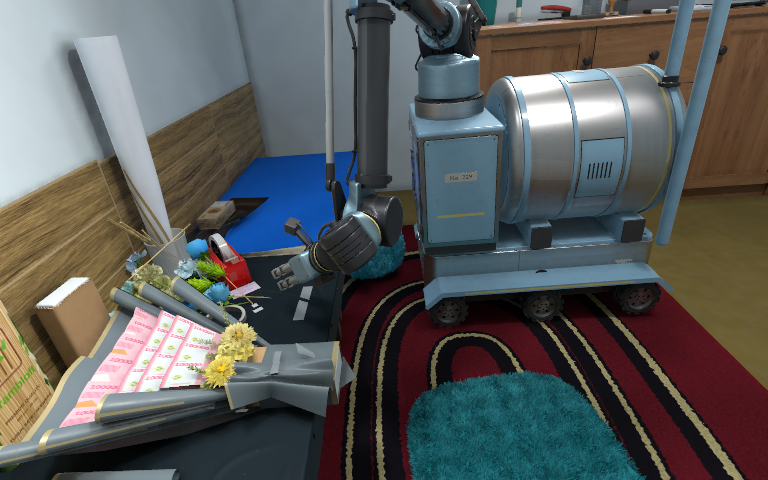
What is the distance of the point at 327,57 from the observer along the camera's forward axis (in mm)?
737

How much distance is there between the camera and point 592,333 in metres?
1.261

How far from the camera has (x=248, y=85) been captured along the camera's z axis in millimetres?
2065

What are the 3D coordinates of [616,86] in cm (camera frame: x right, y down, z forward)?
(61.2, -40.4, 112.0)

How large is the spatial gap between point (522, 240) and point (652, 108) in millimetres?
477

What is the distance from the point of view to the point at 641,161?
43.53 inches

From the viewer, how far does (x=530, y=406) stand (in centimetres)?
99.8

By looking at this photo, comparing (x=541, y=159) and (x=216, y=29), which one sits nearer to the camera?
(x=541, y=159)

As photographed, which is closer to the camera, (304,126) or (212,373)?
(212,373)

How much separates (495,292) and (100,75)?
1.103 m

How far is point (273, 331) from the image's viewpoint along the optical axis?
915mm

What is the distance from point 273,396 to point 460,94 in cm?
88.0

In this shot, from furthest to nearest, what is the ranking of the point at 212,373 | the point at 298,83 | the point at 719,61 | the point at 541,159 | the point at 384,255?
the point at 298,83 → the point at 719,61 → the point at 384,255 → the point at 541,159 → the point at 212,373

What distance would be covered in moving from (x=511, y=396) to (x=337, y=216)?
610mm

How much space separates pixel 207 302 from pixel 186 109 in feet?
2.855

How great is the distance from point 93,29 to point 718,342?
1807mm

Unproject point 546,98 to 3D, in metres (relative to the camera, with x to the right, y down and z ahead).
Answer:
(0.427, -0.372, 1.118)

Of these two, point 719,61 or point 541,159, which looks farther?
point 719,61

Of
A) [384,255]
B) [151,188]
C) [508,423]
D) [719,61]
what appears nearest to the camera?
[508,423]

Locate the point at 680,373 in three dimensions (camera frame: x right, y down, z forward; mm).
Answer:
(771, 347, 1107)

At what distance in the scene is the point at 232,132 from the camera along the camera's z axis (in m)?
1.814

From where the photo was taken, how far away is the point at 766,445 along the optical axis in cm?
91.8

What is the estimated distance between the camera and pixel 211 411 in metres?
0.692
